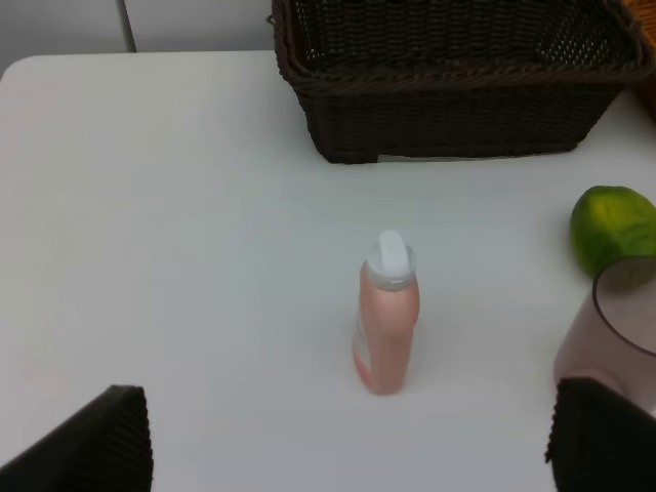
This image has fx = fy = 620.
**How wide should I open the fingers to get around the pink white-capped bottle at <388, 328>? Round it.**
It measures about 3 centimetres.

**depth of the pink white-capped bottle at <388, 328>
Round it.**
The camera is 34 centimetres from the pink white-capped bottle at <388, 328>.

